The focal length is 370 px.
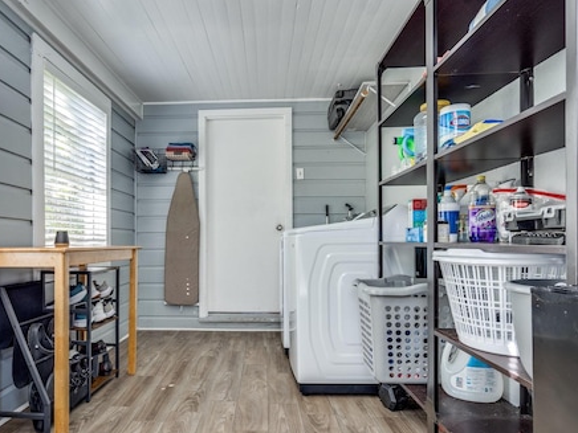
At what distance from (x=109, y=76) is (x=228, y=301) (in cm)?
216

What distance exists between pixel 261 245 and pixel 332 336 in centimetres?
162

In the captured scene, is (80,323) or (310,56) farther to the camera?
(310,56)

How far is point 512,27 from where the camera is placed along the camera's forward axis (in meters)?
1.21

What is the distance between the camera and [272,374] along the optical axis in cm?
230

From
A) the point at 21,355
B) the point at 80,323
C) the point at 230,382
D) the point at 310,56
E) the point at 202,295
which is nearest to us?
the point at 21,355

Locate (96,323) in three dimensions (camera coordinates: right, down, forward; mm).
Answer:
(-1097, 610, 1940)

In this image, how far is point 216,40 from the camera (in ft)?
8.13

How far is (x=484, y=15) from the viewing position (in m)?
1.18

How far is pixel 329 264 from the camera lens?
2.02 metres

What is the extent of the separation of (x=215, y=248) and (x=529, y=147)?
2.61 metres

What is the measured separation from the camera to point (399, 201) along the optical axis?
9.58 ft

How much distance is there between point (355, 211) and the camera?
11.8ft

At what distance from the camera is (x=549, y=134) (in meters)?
1.23

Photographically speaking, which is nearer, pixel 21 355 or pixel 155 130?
pixel 21 355

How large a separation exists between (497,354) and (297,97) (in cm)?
289

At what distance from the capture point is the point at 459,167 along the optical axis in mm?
1637

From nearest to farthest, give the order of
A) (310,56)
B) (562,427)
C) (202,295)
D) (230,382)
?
1. (562,427)
2. (230,382)
3. (310,56)
4. (202,295)

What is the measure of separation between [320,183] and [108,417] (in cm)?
259

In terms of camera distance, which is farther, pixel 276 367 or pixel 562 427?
pixel 276 367

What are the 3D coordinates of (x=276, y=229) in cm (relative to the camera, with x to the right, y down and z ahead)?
(-14, 13, 350)

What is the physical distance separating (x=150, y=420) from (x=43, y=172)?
4.79 feet

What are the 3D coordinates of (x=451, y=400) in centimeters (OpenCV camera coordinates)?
(65, 75, 156)
